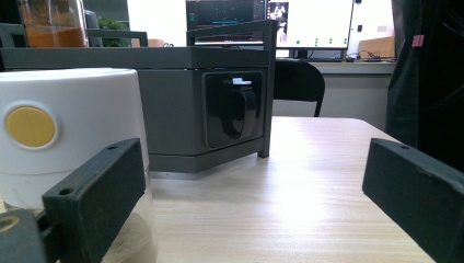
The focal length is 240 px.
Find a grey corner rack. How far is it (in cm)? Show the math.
Pixel: (208, 112)
Edges: (138, 48), (151, 170)
Span in the image = sqrt((151 - 138)**2 + (170 - 48)**2) = 123 px
Physical span ~ 14.2 cm
Depth = focal length * physical span / span in the image = 240 * 14.2 / 123 = 27.7 cm
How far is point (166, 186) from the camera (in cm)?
28.7
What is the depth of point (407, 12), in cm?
114.0
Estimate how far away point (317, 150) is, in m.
0.413
